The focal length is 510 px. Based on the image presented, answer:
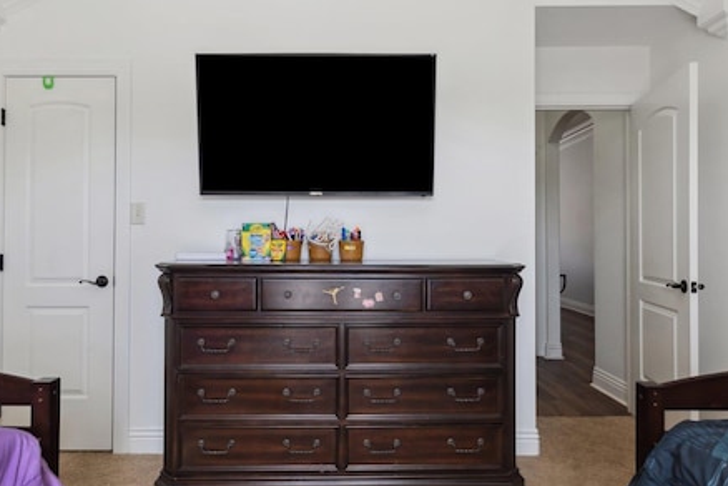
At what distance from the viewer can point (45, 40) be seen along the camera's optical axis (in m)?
2.83

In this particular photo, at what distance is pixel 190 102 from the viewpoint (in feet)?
9.31

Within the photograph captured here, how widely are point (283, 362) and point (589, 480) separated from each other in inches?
63.9

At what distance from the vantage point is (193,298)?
87.7 inches

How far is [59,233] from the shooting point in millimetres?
2840

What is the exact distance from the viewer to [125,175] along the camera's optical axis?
283 cm

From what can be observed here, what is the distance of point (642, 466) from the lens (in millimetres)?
1528

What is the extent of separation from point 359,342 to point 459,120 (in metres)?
1.39

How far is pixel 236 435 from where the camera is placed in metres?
2.23

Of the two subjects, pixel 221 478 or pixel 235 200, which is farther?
pixel 235 200

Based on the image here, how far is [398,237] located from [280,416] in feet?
3.82

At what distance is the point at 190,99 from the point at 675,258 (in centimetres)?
276

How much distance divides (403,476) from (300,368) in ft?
2.15

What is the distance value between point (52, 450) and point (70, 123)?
200 cm

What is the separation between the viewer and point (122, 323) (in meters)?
2.82

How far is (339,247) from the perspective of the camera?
2661 mm

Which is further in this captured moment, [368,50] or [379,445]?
[368,50]

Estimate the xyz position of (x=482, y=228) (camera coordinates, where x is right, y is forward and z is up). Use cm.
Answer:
(66, 289, 8)

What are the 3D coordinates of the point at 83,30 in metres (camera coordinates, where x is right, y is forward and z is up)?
(-1.57, 2.83, 1.18)

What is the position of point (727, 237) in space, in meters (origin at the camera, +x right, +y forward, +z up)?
(1.90, 2.75, 0.03)

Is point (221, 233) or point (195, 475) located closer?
point (195, 475)
